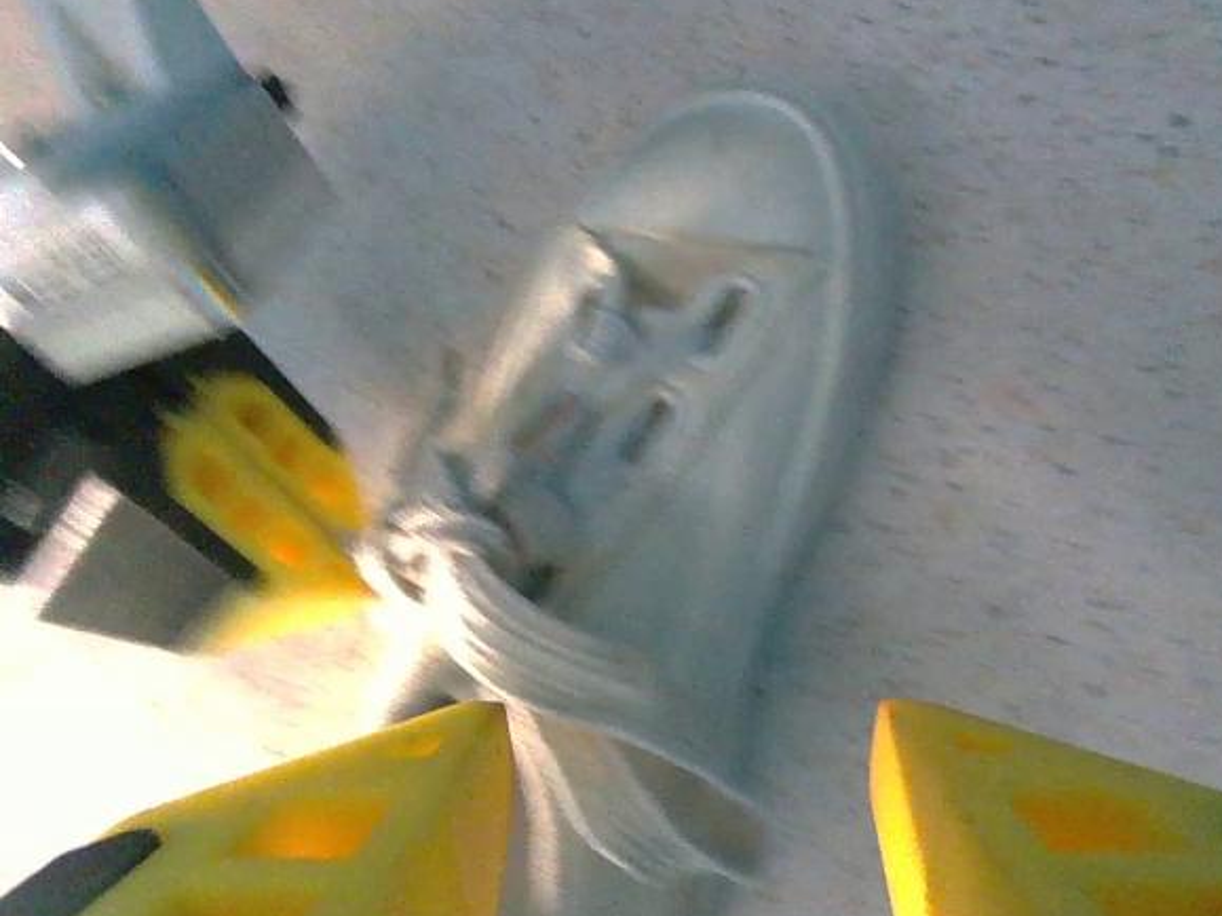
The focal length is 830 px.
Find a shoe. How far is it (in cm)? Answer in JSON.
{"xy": [598, 535], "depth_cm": 17.1}
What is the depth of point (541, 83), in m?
0.279
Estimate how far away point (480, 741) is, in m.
0.081
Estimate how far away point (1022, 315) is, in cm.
21.5
